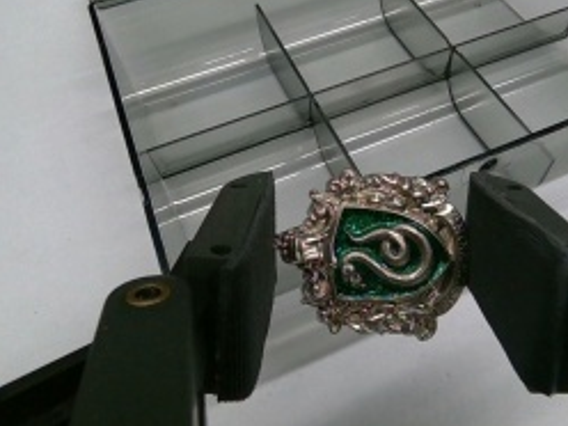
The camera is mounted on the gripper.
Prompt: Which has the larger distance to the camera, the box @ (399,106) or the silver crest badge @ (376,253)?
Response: box

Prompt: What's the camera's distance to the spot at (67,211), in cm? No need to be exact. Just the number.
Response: 19

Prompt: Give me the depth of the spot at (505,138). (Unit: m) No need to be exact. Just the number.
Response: 0.17

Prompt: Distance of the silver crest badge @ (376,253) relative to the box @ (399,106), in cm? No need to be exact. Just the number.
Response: 12

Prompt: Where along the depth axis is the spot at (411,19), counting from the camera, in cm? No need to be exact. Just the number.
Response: 20

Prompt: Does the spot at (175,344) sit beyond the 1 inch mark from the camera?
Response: Yes.

